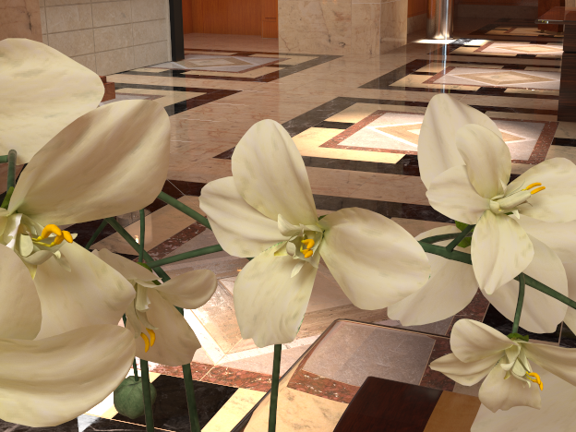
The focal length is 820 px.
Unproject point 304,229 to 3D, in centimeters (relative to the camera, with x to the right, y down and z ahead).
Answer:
(1, 1, 32)

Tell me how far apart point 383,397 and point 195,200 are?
2.79 metres

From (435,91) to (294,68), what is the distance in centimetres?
194

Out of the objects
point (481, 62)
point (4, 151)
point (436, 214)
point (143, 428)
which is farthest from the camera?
point (481, 62)

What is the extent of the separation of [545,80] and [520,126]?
2.34 metres

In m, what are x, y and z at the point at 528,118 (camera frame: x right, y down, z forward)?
(1.75, -0.71, 5.82)

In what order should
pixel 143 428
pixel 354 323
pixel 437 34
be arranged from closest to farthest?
pixel 354 323 → pixel 143 428 → pixel 437 34

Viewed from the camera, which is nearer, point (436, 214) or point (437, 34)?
point (436, 214)

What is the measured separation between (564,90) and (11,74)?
18.8ft

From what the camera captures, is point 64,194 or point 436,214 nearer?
point 64,194

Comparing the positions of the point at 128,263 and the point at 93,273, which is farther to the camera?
the point at 128,263

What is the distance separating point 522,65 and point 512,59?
0.50m

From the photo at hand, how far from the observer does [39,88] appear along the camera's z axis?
1.20 feet

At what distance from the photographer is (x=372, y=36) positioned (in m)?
9.61

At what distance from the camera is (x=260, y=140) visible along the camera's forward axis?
1.03ft

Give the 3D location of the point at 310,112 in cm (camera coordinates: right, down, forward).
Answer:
(17, -78, 610)

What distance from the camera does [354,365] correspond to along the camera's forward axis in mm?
1311

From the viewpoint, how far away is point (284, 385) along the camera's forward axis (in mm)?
1256

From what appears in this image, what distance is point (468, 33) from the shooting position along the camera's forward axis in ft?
40.5

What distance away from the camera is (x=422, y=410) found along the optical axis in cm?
118

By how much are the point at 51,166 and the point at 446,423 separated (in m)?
0.97

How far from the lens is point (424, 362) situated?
51.7 inches

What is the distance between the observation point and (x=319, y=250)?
325mm
